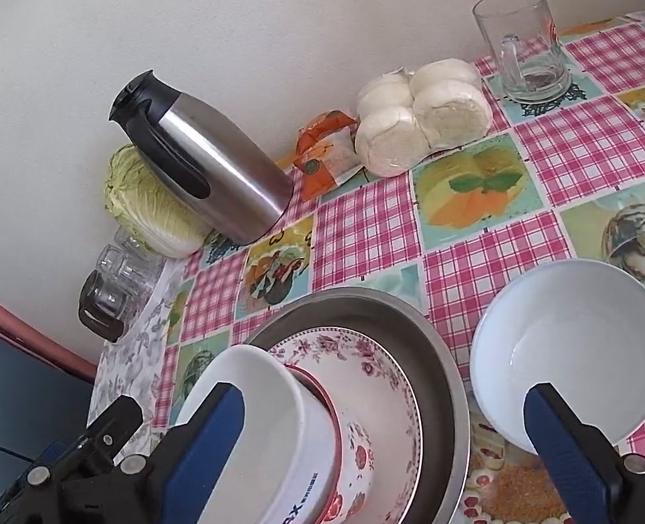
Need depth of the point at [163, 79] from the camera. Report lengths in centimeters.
Approximately 52.4 cm.
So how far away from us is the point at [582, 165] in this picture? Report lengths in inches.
Close to 10.2 in.
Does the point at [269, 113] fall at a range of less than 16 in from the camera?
No
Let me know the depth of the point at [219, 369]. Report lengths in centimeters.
21.9 cm from the camera.
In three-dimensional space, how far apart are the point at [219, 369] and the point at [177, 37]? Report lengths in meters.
Close to 0.509 m.
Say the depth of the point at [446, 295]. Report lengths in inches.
Around 11.3 in.
